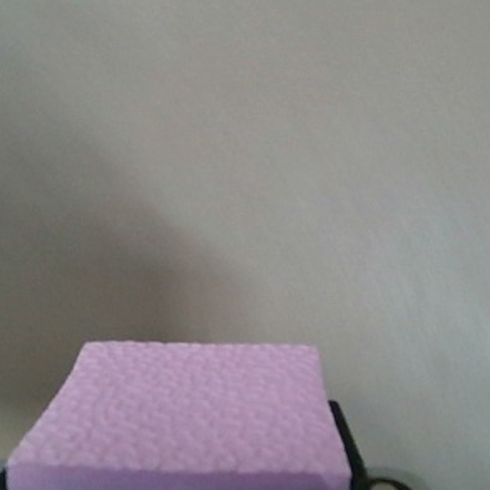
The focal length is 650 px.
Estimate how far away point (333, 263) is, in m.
0.23
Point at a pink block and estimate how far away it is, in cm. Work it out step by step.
Position in the image: (183, 474)
Opposite edges: (7, 471), (348, 471)
Size in the image = 348 − 7 = 341 px
Physical size ≈ 5.8 cm
Depth = focal length × physical size / size in the image = 650 × 5.8 / 341 = 11.1 cm
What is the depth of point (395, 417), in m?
0.24
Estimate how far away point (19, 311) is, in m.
0.22
